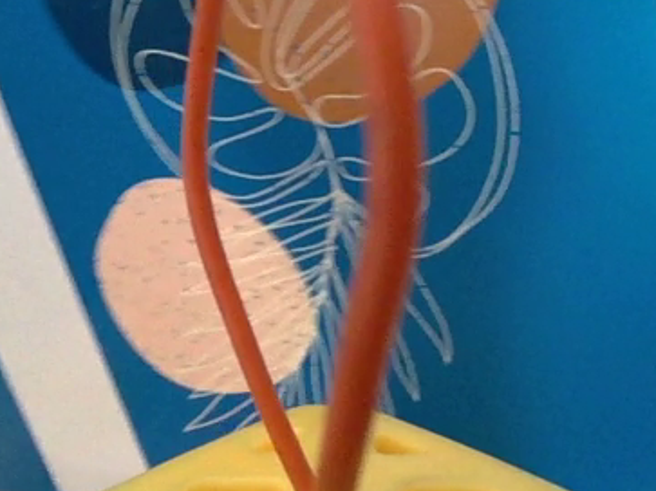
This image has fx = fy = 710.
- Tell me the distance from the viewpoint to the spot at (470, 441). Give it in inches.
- approx. 18.0 in
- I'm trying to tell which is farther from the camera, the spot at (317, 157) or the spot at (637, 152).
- the spot at (317, 157)
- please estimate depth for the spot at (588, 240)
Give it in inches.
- approx. 14.4 in
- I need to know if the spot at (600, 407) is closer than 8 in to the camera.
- no
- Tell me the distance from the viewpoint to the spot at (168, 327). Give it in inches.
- approx. 20.4 in
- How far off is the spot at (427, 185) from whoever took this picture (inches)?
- approx. 15.3 in
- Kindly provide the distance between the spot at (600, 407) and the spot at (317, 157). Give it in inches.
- approx. 8.4 in
